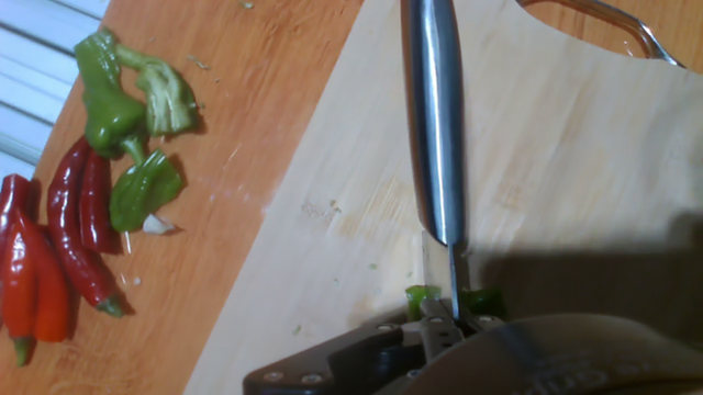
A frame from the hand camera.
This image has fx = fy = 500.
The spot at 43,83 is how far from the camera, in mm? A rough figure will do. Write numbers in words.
three hundred seventeen millimetres
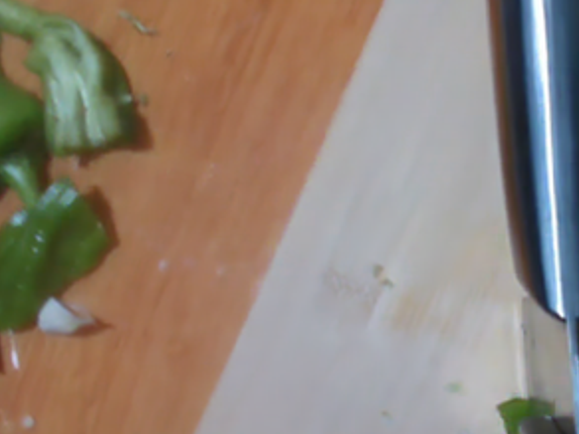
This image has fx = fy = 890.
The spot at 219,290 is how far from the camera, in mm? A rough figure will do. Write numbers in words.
three hundred one millimetres
